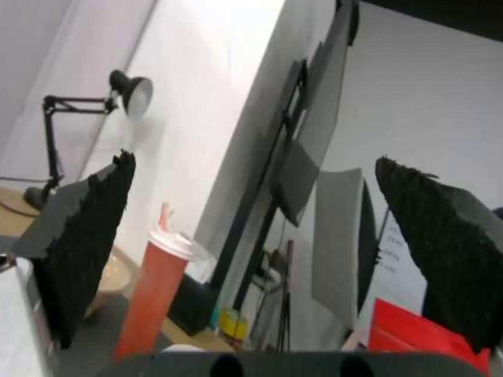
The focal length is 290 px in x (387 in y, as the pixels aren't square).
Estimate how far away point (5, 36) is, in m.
1.141
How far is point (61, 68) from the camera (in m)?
1.273
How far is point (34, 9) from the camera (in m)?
1.198
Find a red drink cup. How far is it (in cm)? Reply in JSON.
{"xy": [167, 256], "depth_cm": 49.5}
